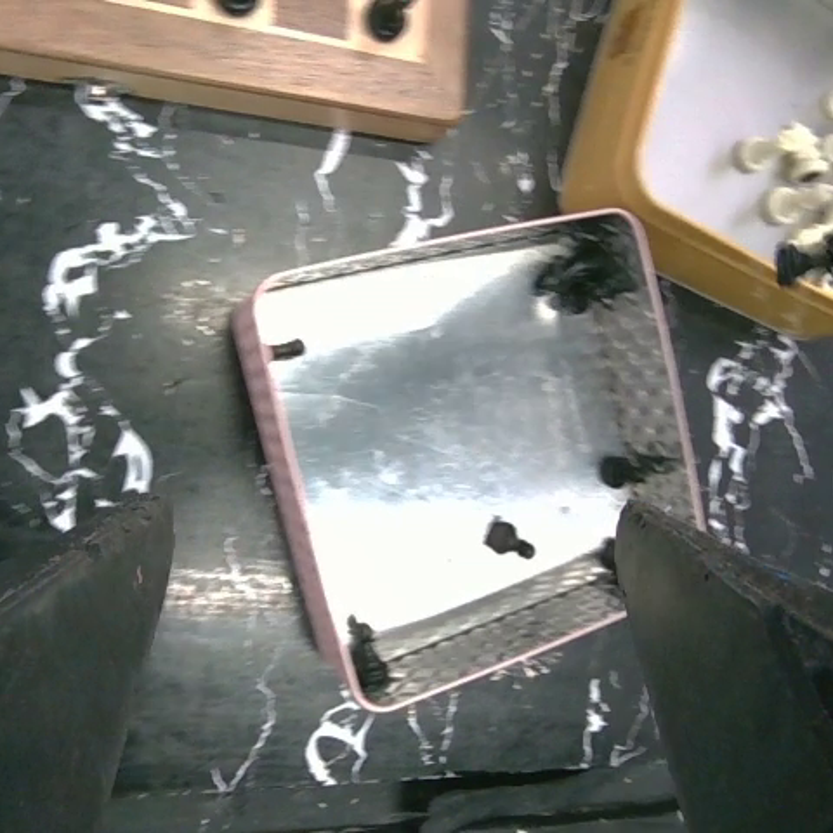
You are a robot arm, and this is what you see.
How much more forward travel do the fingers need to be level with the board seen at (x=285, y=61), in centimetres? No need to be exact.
Roughly 21 cm
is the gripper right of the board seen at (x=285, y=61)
Yep
